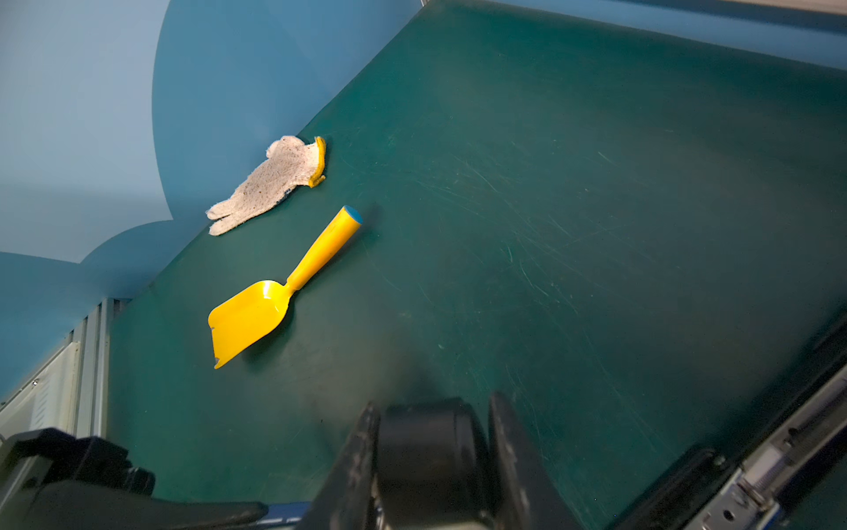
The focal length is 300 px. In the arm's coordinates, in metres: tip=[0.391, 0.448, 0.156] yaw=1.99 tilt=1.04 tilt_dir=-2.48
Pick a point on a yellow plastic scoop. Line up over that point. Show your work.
Yellow plastic scoop: at (251, 313)
Where the gripper would land: (500, 420)
Error right in the image ≈ -0.247 m
Error up in the image ≈ 0.095 m
Image right, in the arm's axes = (cos(yaw), sin(yaw)) = (cos(1.99), sin(1.99)) = (-0.407, 0.913)
Image up, in the arm's axes = (-sin(yaw), cos(yaw)) = (-0.913, -0.407)
Move = error right · image right + error up · image up = -0.247 · (-0.407, 0.913) + 0.095 · (-0.913, -0.407) = (0.014, -0.264) m
Goal = tip + move = (0.391, 0.448) + (0.014, -0.264) = (0.405, 0.184) m
Distance to move = √(0.014² + (-0.264)²) = 0.264 m
Lined up before moving (within 0.02 m)? 0.264 ≥ 0.02, so no
